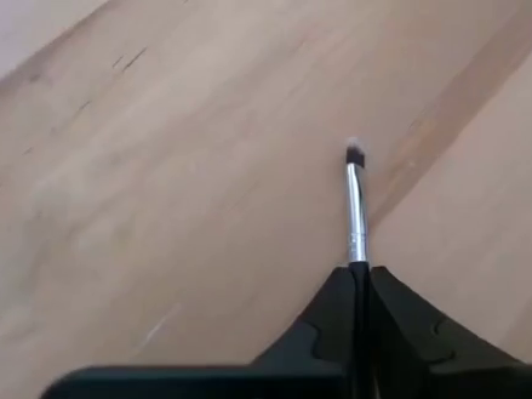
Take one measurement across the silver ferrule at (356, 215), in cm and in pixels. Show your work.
Actual size ≈ 2.5 cm
Opposite edges: (355, 164), (358, 261)
Size in pixels = √((358 − 355)² + (261 − 164)²) = 97 px
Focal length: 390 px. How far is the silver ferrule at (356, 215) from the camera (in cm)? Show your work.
Distance = focal length × actual size / size in pixels = 390 × 2.5 / 97 = 10.1 cm
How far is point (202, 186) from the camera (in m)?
0.102
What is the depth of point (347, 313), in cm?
7.8
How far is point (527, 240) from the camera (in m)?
0.091
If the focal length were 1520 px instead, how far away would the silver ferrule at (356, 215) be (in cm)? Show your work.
Distance = focal length × actual size / size in pixels = 1520 × 2.5 / 97 = 39.2 cm
